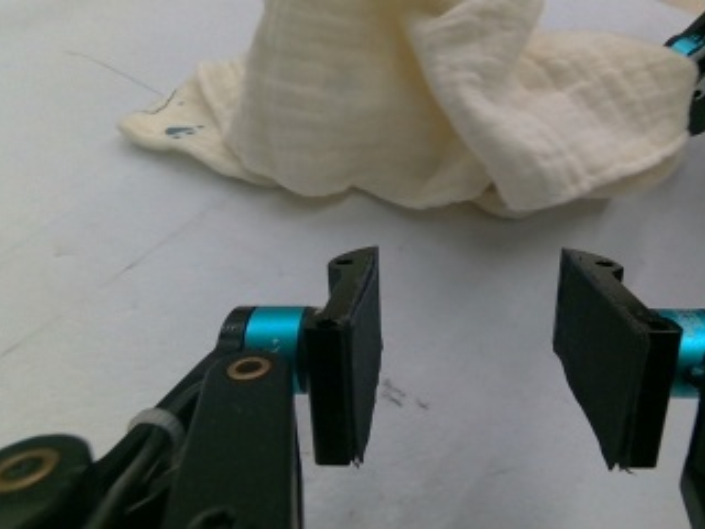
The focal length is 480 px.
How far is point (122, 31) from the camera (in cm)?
25.7
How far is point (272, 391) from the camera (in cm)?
6.5
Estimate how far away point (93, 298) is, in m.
0.157
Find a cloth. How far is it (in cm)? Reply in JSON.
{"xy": [388, 104], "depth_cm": 17.5}
